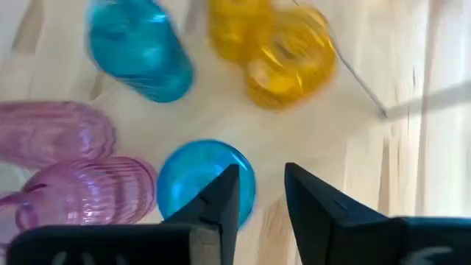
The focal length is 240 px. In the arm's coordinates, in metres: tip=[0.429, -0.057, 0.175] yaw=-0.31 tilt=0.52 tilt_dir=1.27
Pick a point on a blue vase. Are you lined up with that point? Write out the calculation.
Blue vase: at (136, 51)
Going straight down, the gripper lands at: (251, 171)
Offset right in the picture ≈ -0.083 m
Offset up in the picture ≈ 0.082 m
Picture right, in the arm's axes = (cos(yaw), sin(yaw)) = (cos(-0.31), sin(-0.31)) = (0.952, -0.305)
Picture up, in the arm's axes = (-sin(yaw), cos(yaw)) = (0.305, 0.952)
Move = offset right × picture right + offset up × picture up = -0.083 × (0.952, -0.305) + 0.082 × (0.305, 0.952) = (-0.054, 0.103) m
New position = tip + move = (0.429, -0.057) + (-0.054, 0.103) = (0.375, 0.046) m
Length of the move = √((-0.054)² + 0.103²) = 0.116 m
Lined up (within 0.02 m)? 0.116 ≥ 0.02, so no
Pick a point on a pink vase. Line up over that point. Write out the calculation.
Pink vase: at (85, 191)
Going straight down, the gripper lands at: (251, 171)
Offset right in the picture ≈ -0.110 m
Offset up in the picture ≈ -0.013 m
Picture right, in the arm's axes = (cos(yaw), sin(yaw)) = (cos(-0.31), sin(-0.31)) = (0.952, -0.305)
Picture up, in the arm's axes = (-sin(yaw), cos(yaw)) = (0.305, 0.952)
Move = offset right × picture right + offset up × picture up = -0.110 × (0.952, -0.305) + (-0.013) × (0.305, 0.952) = (-0.109, 0.021) m
New position = tip + move = (0.429, -0.057) + (-0.109, 0.021) = (0.320, -0.036) m
Length of the move = √((-0.109)² + 0.021²) = 0.111 m
Lined up to begin with (within 0.02 m)? 0.111 ≥ 0.02, so no
